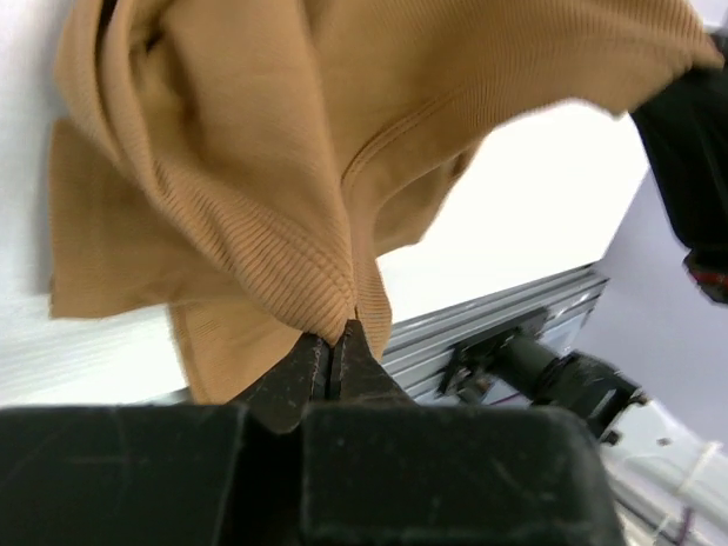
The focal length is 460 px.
If you stretched a string from the surface at (642, 257) straight to the surface at (92, 151), how long would it be? Give it in centimeters. Return JSON.
=> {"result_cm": 72.4}
Could you estimate how far the surface at (292, 32) is from the camera? Give it in centimeters. Return JSON.
=> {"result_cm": 14.4}
Camera-to-surface at (549, 126) range? Give it in centimeters. Return JSON.
=> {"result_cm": 38.6}
Taking the surface at (714, 459) as the closer one, how much farther is the surface at (642, 257)? Give it in centimeters. Return JSON.
=> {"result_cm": 28.6}
